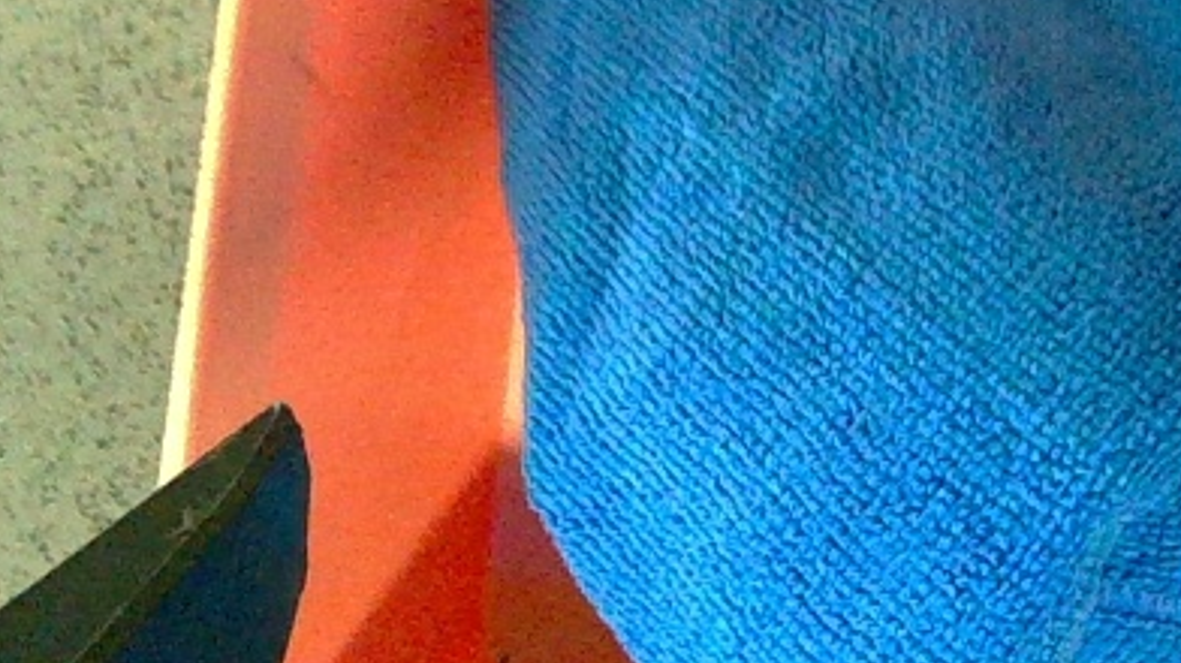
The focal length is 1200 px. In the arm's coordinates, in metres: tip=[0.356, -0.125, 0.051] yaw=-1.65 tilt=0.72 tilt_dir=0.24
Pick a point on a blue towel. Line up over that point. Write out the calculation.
Blue towel: at (992, 164)
Where the gripper would land: (861, 416)
Offset right in the picture ≈ 0.016 m
Offset up in the picture ≈ 0.032 m
Picture right, in the arm's axes = (cos(yaw), sin(yaw)) = (cos(-1.65), sin(-1.65)) = (-0.079, -0.997)
Picture up, in the arm's axes = (-sin(yaw), cos(yaw)) = (0.997, -0.079)
Move = offset right × picture right + offset up × picture up = 0.016 × (-0.079, -0.997) + 0.032 × (0.997, -0.079) = (0.031, -0.018) m
Goal = tip + move = (0.356, -0.125) + (0.031, -0.018) = (0.387, -0.143) m
Distance to move = √(0.031² + (-0.018)²) = 0.036 m
Already lined up (within 0.02 m)? 0.036 ≥ 0.02, so no
